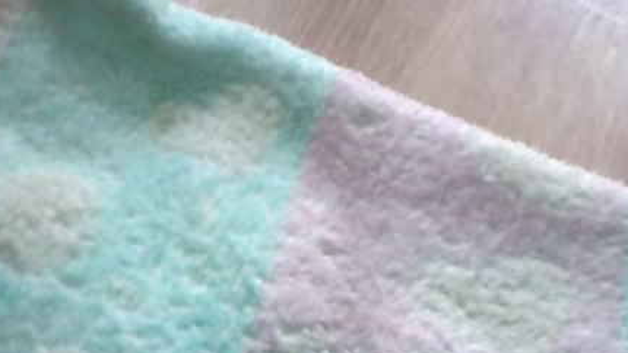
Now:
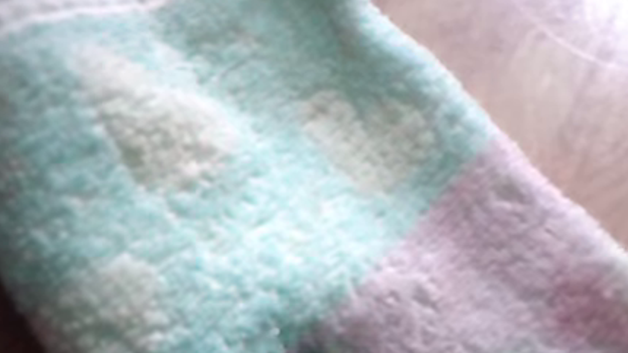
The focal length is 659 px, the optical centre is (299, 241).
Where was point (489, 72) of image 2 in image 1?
[552, 55]
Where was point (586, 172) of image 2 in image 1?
out of view
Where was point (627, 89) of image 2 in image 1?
out of view
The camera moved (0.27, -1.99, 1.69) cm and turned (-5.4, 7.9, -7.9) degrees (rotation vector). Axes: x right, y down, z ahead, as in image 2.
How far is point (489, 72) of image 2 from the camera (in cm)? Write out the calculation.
In image 1: (552, 55)
Lens distortion: small
Without the rotation = (552, 55) rotated by (5.4, -7.9, 7.9) degrees = (485, 26)
Parallax in y = 26 - 72 = -46 px
Pixels from centre = 26 - 241 = -215 px
Depth = (focal length × move down - pixels from centre × move ahead) / parallax = (659 × (-1.99) - (-215) × 1.69) / (-46) = (-1311.41 - (-363.35)) / (-46) = -948.06 / (-46) = 20.6 cm
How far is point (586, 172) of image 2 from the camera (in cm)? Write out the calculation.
In image 1: out of view, so can't triangulate
Estimated depth ≈ 20.8 cm
